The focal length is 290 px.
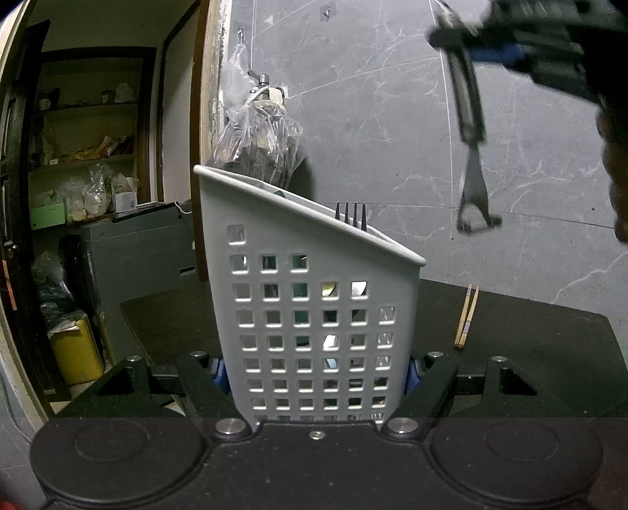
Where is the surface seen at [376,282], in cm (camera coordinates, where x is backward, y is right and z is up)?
(-9.1, 1.8, -0.3)

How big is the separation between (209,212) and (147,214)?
1115mm

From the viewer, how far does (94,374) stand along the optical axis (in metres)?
1.197

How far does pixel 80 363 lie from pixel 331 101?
1.668 metres

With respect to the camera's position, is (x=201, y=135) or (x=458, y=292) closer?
(x=458, y=292)

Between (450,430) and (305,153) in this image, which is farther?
(305,153)

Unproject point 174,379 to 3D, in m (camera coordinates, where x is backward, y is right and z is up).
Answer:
(-0.093, -0.053, -0.039)

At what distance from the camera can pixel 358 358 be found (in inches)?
3.94

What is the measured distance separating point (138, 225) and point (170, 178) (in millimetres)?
680

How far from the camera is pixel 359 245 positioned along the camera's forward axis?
87 mm

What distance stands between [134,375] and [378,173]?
58.5cm

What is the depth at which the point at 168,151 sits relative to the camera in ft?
4.880

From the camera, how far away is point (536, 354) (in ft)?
0.842

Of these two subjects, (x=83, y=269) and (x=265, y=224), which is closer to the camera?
(x=265, y=224)

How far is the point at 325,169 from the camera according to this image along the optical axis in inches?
26.52

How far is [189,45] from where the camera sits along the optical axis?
114.3 cm

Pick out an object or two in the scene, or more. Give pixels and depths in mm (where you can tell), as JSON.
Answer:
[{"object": "white perforated utensil caddy", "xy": [310, 314], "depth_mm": 94}, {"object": "black table", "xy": [530, 345], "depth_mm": 275}, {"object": "black fork", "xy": [355, 218]}, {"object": "plastic bag", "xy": [259, 137], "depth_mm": 564}, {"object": "dark peeler", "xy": [469, 130]}]

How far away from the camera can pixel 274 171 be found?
1.908ft
